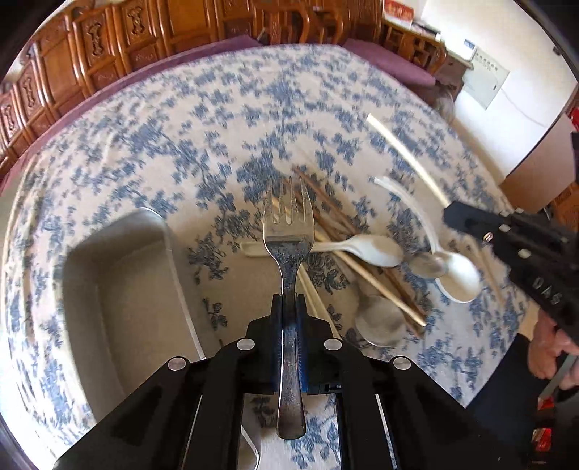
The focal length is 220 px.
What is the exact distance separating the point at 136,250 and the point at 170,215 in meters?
0.050

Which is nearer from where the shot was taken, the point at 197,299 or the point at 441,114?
the point at 197,299

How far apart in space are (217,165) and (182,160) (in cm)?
4.8

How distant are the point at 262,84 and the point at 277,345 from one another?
403mm

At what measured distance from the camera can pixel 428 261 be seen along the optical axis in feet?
0.629

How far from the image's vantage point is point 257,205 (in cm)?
21.3

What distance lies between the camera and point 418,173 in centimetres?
25.3

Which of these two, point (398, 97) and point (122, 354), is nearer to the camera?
point (122, 354)

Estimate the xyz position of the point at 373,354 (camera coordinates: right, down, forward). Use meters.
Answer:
(0.073, 0.093, 0.166)

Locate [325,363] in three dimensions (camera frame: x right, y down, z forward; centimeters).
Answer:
(1.3, 4.3, 7.2)

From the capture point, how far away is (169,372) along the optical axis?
60mm

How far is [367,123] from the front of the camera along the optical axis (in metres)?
0.285

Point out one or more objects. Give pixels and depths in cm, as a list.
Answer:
- grey rectangular tray [119,289]: 16.5 cm
- metal fork [288,231]: 13.4 cm

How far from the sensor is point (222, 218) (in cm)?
20.5

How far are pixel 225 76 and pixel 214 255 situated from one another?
0.371 m

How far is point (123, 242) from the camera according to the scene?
161 mm

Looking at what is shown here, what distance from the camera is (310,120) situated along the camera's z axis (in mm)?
274

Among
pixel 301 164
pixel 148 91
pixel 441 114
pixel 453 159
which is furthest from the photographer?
pixel 441 114
